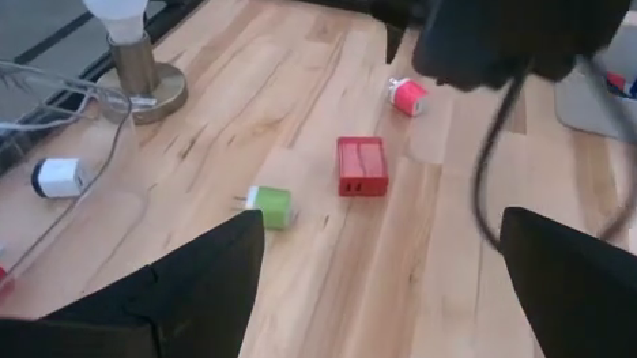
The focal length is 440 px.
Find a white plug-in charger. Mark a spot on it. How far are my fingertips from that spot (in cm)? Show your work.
Where the fingertips would meet: at (389, 228), depth ≈ 11.0 cm
White plug-in charger: at (60, 174), depth ≈ 38.1 cm
Forward = object depth - fingertip depth = 38.1 - 11.0 = 27.1 cm
Right of the fingertips ≈ -26.1 cm
Down from the fingertips ≈ 0.1 cm
Distance = sqrt(forward^2 + right^2 + down^2) = sqrt(27.1^2 + (-26.1)^2 + 0.1^2) = 37.6 cm
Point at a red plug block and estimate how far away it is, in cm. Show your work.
Location: (362, 166)
Edge pixels: (339, 166), (385, 166)
Apparent size = 385 - 339 = 46 px
Actual size ≈ 4.5 cm
Distance from the camera = focal length * actual size / apparent size = 440 * 4.5 / 46 = 43.0 cm
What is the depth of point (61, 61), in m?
2.11
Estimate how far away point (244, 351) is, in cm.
32.1
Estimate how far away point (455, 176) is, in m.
0.46
